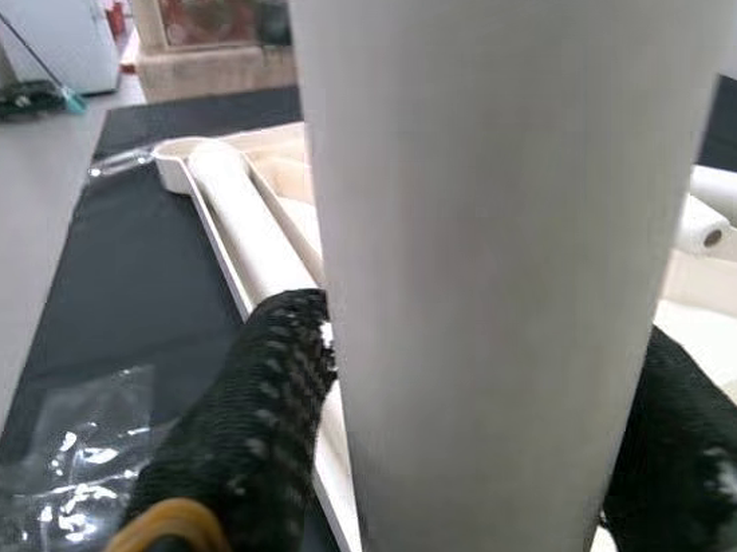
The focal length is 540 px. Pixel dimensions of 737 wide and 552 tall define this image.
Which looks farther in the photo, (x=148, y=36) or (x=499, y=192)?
(x=148, y=36)

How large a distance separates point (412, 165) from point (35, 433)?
0.30 meters

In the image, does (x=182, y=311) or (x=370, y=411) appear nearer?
(x=370, y=411)

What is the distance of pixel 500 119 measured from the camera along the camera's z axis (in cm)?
4.6

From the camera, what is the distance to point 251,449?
63 millimetres

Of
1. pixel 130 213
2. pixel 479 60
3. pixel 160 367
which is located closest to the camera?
pixel 479 60

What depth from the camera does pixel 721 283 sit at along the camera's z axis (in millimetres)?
318

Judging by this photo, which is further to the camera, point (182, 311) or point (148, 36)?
point (148, 36)

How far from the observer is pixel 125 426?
0.28 meters

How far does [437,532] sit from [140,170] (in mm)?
580

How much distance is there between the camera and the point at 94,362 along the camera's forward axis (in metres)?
0.33

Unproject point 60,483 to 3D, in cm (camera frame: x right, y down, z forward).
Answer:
(-14.2, 9.6, 25.7)

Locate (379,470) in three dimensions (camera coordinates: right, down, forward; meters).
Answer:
(0.002, 0.023, 0.065)

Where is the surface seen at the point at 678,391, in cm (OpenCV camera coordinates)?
(3.8, 1.4, 6.3)

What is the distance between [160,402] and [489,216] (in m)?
0.29

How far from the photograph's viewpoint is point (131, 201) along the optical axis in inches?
20.19

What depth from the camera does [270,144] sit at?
0.55 meters

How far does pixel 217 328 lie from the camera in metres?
0.35

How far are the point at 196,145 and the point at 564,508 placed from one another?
541mm

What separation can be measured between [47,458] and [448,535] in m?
0.27

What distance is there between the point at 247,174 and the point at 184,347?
18.5 cm

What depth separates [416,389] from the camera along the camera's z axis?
0.06m

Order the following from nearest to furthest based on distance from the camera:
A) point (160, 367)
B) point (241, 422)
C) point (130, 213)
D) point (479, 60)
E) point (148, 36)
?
point (479, 60) → point (241, 422) → point (160, 367) → point (130, 213) → point (148, 36)
